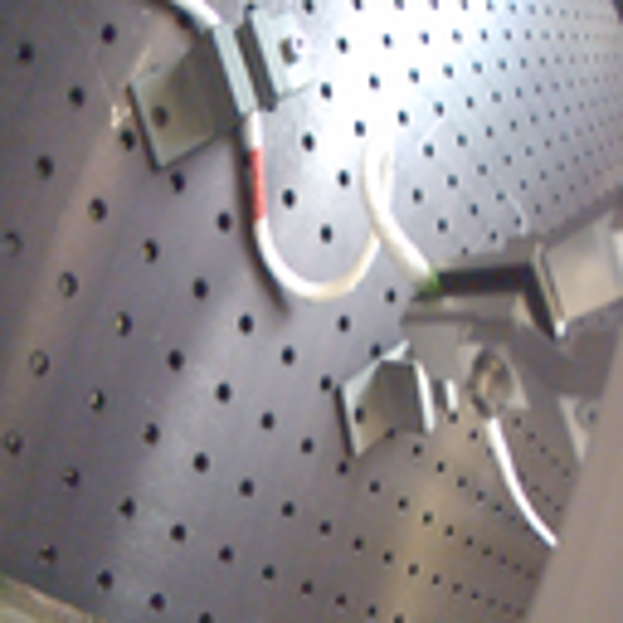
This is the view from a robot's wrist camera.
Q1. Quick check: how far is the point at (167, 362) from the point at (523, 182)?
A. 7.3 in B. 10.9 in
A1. B.

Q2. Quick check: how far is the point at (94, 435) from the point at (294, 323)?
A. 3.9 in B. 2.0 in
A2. A.

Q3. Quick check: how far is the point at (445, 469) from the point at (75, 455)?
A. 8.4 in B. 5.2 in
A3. A.

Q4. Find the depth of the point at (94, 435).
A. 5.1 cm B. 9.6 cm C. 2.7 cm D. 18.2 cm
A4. D.

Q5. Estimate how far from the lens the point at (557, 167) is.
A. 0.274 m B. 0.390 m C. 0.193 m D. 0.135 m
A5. B.

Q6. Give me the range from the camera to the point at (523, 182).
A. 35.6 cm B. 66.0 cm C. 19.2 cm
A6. A.

